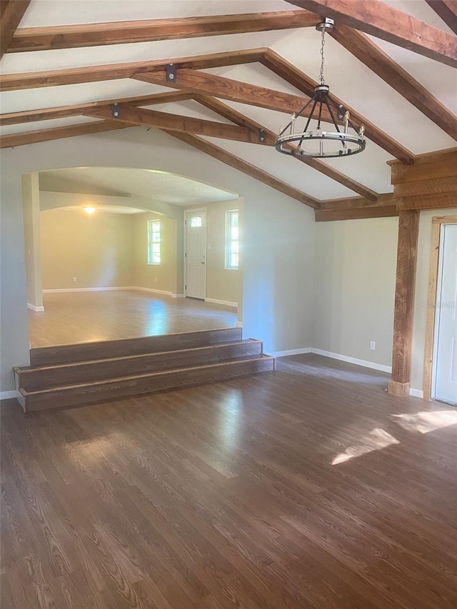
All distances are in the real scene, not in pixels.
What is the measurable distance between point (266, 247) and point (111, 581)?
496 centimetres

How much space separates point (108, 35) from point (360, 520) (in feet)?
10.3

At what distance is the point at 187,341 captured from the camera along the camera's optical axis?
227 inches

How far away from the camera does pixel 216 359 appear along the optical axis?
5762mm

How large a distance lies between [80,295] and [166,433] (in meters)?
7.40

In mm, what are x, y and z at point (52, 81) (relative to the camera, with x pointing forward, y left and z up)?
(2754, 1136, 1442)

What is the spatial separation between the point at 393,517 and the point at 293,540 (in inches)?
27.3

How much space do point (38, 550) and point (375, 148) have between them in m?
4.62

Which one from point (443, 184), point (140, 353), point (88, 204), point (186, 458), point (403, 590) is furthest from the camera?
point (88, 204)

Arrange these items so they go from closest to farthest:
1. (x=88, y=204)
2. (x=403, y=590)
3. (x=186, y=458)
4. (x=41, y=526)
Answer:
(x=403, y=590)
(x=41, y=526)
(x=186, y=458)
(x=88, y=204)

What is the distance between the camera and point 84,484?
3014 mm

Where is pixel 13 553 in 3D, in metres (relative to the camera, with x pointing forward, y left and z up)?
(2.34, 1.17, -1.36)

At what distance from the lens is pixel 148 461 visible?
335 centimetres

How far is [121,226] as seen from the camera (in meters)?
12.0

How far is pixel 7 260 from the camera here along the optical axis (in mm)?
4590

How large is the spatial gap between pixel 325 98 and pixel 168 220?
27.2 feet

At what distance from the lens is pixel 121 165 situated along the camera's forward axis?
16.9ft

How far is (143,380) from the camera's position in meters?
4.99

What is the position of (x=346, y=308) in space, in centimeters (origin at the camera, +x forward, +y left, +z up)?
(643, -178, -6)

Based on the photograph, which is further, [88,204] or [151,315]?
[88,204]

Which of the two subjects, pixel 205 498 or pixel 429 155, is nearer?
pixel 205 498

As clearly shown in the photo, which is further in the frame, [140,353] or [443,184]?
[140,353]

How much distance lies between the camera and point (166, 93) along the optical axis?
13.0 ft
